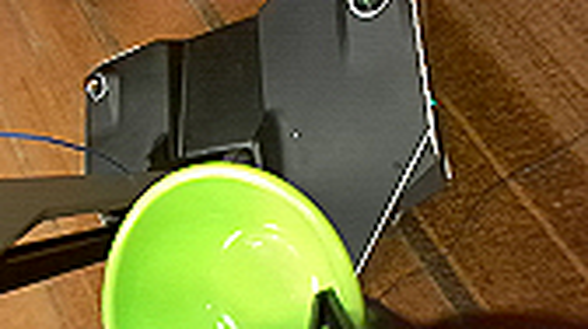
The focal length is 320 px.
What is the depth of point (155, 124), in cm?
56.5
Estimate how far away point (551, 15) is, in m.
0.604
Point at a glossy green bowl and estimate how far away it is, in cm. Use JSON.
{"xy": [229, 253], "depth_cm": 16.4}
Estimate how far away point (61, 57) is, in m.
1.064
